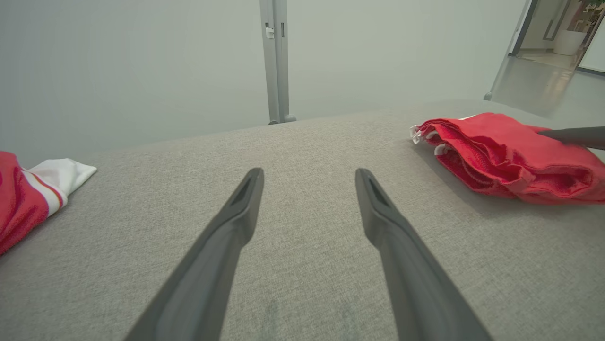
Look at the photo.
In three-dimensional space, how far apart are the spot at (413,273) and the spot at (63,273)?
A. 24 centimetres B. 13 centimetres
A
How much is the distance from the spot at (74,279) to the spot at (184,222)?
A. 4 centimetres B. 8 centimetres
B
Who's closer to the camera, the spot at (98,20) or the spot at (335,251)?
A. the spot at (335,251) B. the spot at (98,20)
A
Any idea how far the spot at (335,251) is from the spot at (98,20)?
A. 39 centimetres B. 24 centimetres C. 66 centimetres
C
The spot at (271,270) vs the spot at (184,222): is the first one nearer the camera?
A. Yes B. No
A
